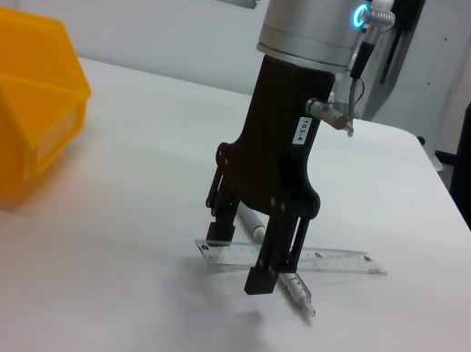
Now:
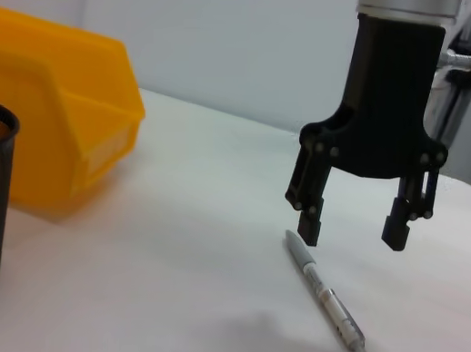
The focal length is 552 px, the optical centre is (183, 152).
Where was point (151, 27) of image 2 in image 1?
out of view
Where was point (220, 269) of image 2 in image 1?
[175, 242]
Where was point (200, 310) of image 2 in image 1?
[157, 285]
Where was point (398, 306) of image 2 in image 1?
[342, 259]
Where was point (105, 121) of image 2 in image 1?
[52, 102]
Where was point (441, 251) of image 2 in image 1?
[381, 201]
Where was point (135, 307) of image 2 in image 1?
[94, 288]
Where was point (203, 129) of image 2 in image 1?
[152, 97]
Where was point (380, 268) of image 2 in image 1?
[325, 223]
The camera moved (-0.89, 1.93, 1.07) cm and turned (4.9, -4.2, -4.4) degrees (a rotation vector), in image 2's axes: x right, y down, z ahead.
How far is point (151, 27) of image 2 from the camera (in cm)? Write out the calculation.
Same point in image 1: out of view, so can't triangulate
Depth by eye ≈ 81.7 cm
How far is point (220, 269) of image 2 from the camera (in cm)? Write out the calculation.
Same point in image 1: (175, 242)
Lens distortion: small
Without the rotation = (175, 242) rotated by (-4.9, 4.2, 4.4) degrees = (207, 292)
Parallax in y = 292 − 269 = 23 px
Pixels from centre = 292 − 152 = 140 px
Depth = (focal length × move down − pixels from centre × move ahead) ÷ parallax = (552 × 1.93 − 140 × 1.07) ÷ 23 = (1065.36 − 149.8) ÷ 23 = 915.56 ÷ 23 = 39.8 cm
